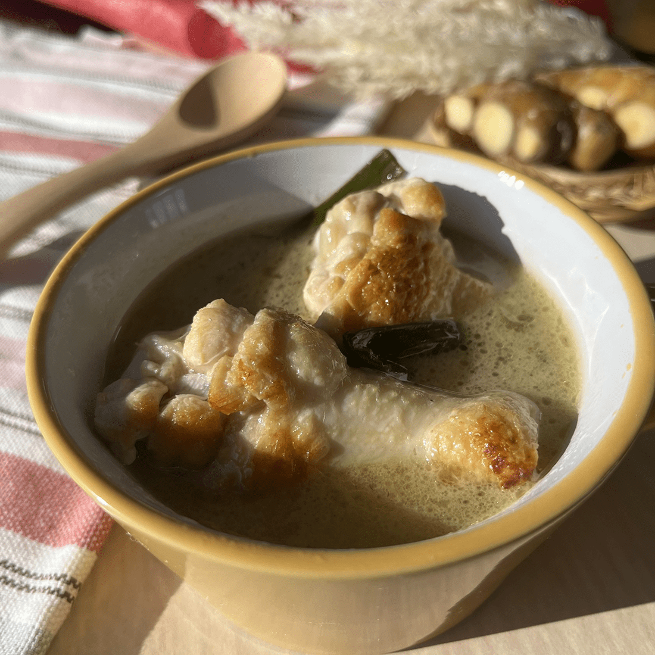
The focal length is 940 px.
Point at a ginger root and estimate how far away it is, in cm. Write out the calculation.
Pixel: (523, 123)
Endpoints: (475, 111), (573, 135)
Span in pixels = sqrt((573 - 475)**2 + (135 - 111)**2) = 101 px
Real span ~ 4.0 cm
Depth = focal length * real span / span in pixels = 940 * 4.0 / 101 = 37.2 cm
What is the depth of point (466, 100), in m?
0.39
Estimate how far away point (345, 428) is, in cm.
24.7
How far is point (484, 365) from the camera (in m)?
0.27
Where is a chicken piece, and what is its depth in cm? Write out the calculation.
Pixel: (312, 412)
Endpoints: (106, 390), (535, 436)
Span in pixels = sqrt((535 - 106)**2 + (436 - 390)**2) = 431 px
Real span ~ 11.2 cm
Depth = focal length * real span / span in pixels = 940 * 11.2 / 431 = 24.4 cm
